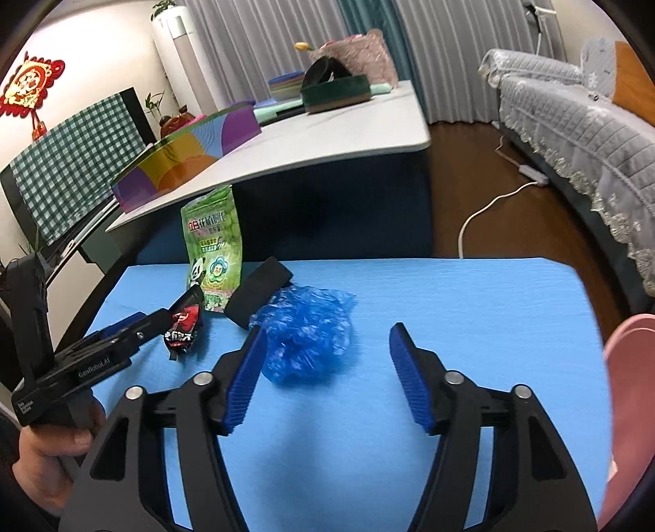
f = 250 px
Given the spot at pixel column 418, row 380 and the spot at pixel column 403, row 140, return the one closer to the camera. the spot at pixel column 418, row 380
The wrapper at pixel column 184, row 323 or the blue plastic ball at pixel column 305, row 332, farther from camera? the wrapper
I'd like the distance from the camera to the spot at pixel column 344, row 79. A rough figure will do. ~37 centimeters
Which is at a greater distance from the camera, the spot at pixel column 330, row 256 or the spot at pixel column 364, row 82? the spot at pixel column 364, row 82
